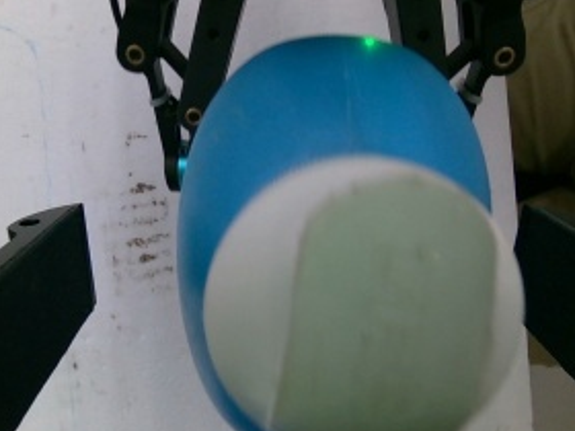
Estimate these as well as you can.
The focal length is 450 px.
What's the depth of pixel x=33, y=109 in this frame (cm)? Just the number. 28.1
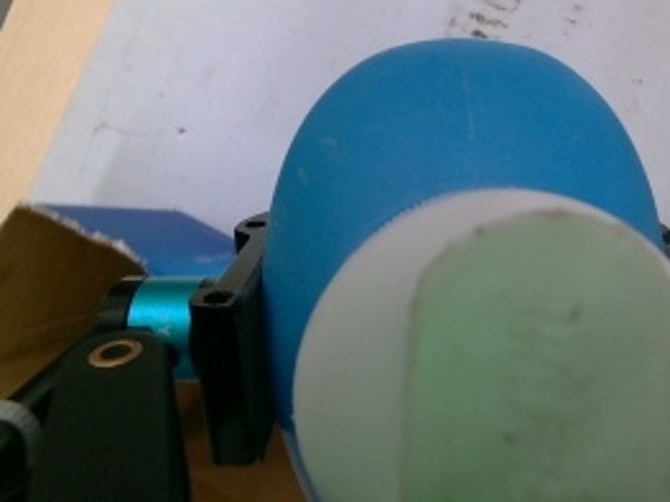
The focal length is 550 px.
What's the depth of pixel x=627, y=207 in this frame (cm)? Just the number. 8.0
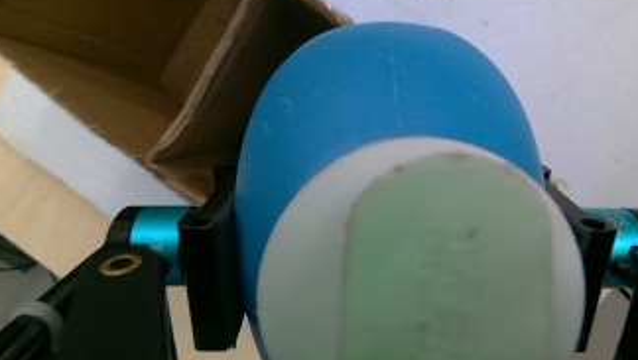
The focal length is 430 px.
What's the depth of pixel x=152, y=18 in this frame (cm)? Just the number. 29.5
